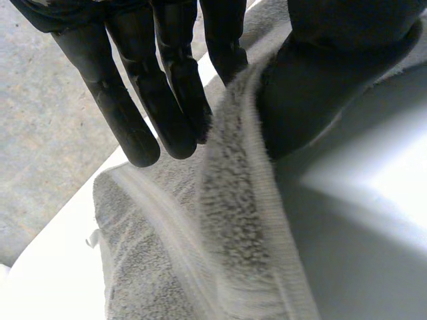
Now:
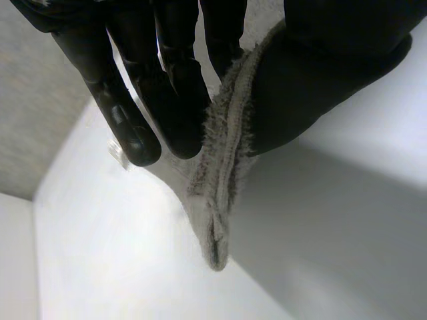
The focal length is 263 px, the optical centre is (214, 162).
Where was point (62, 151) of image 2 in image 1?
[58, 216]
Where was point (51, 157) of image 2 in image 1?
[45, 220]
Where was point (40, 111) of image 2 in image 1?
[46, 173]
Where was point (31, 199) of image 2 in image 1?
[11, 266]
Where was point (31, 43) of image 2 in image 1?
[55, 109]
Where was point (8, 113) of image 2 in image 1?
[14, 171]
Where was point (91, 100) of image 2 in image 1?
[101, 167]
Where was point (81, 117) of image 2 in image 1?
[87, 183]
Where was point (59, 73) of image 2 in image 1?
[75, 138]
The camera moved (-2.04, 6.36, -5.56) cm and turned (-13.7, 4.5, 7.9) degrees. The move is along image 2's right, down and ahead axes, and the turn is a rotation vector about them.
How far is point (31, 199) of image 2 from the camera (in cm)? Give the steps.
Match in image 1: (11, 266)
Lens distortion: small
Corrected for the turn = (11, 266) rotated by (13.7, -4.5, -7.9) degrees = (6, 230)
Disparity in y = 230 - 199 = 31 px
Pixels from centre = 230 - 162 = 68 px
Depth = (focal length * move down - pixels from centre * move ahead) / disparity = (263 * 6.36 - 68 * (-5.56)) / 31 = (1672.68 - (-378.08)) / 31 = 2050.76 / 31 = 66.2 cm
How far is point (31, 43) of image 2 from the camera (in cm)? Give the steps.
Match in image 1: (55, 109)
Lens distortion: small
Corrected for the turn = (55, 109) rotated by (13.7, -4.5, -7.9) degrees = (1, 62)
Disparity in x = 1 - 31 = -30 px
Pixels from centre = 1 - 214 = -213 px
Depth = (focal length * move right - pixels from centre * move ahead) / disparity = (263 * (-2.04) - (-213) * (-5.56)) / (-30) = (-536.52 - 1184.28) / (-30) = -1720.8 / (-30) = 57.4 cm
